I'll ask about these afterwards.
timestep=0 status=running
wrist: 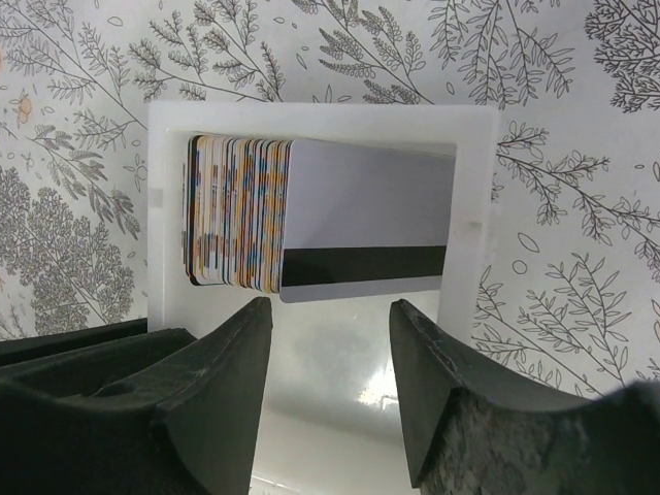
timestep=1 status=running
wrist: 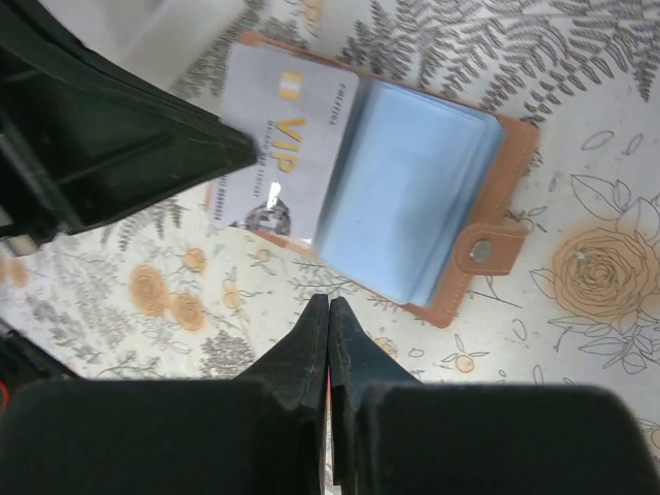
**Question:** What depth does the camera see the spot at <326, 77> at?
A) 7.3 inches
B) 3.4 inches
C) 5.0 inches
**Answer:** A

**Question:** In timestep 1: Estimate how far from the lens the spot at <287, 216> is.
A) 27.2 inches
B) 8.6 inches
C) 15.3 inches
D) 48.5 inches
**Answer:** B

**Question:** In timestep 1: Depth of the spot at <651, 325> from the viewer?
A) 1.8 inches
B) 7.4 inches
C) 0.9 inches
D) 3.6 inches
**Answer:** B

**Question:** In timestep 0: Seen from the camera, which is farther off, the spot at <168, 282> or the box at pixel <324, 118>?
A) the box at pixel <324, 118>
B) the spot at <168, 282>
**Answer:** B

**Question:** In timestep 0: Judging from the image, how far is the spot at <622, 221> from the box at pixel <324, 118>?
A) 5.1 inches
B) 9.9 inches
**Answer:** A

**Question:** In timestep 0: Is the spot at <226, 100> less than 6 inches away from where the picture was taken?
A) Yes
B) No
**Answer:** B

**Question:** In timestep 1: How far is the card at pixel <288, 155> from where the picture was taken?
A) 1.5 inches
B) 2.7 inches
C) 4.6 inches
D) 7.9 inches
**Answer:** D

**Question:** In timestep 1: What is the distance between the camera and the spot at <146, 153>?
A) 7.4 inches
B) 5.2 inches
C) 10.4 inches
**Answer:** A

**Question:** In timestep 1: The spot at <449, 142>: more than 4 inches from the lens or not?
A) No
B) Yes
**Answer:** B

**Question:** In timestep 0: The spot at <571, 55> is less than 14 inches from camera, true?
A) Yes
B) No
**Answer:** A

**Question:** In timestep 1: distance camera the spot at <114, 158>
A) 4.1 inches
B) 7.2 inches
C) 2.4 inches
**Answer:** B

